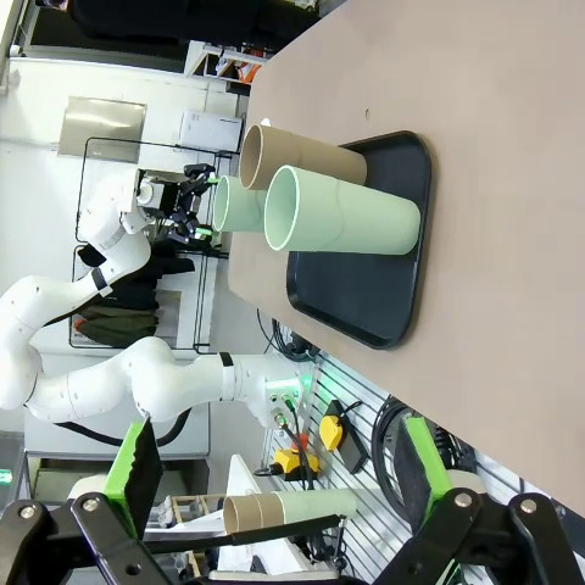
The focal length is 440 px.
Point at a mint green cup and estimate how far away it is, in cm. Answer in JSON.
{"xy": [316, 212], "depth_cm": 40.9}
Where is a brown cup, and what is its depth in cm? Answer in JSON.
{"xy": [269, 149], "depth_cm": 50.7}
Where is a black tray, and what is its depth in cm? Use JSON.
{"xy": [356, 293], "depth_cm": 59.4}
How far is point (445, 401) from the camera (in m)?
0.423
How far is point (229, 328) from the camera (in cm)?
397.1
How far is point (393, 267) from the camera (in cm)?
51.9
